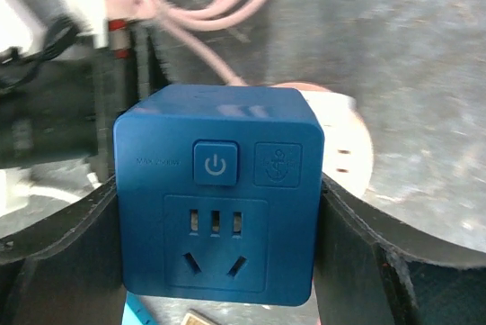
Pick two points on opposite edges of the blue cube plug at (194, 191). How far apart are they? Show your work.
Physical span ≈ 5.7 cm
Edge pixels: (117, 187), (319, 198)
Span in the image = √((319 − 117)² + (198 − 187)²) = 202 px
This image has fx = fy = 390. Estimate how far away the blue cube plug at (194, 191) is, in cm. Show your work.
Depth = focal length × physical span ÷ span in the image = 390 × 5.7 ÷ 202 = 11.0 cm
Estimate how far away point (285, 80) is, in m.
0.289
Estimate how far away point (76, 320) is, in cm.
8.5
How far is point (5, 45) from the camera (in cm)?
31.0
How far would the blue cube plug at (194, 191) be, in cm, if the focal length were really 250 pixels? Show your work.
Depth = focal length × physical span ÷ span in the image = 250 × 5.7 ÷ 202 = 7.1 cm
